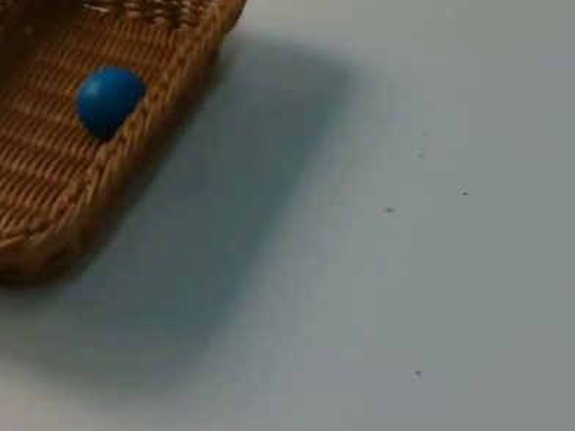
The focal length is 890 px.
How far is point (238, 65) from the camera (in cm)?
63.2
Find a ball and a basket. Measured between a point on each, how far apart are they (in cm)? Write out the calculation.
Ball: pixel (110, 100), depth: about 55.3 cm
Basket: pixel (185, 65), depth: about 54.3 cm
Difference across the image: about 5.1 cm
Depth difference = 55.3 - 54.3 = 1.0 cm
Straight-line distance = sqrt(difference across the image^2 + depth difference^2) = sqrt(5.1^2 + 1.0^2) = 5.2 cm
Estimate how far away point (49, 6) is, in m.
0.661
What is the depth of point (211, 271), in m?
0.500
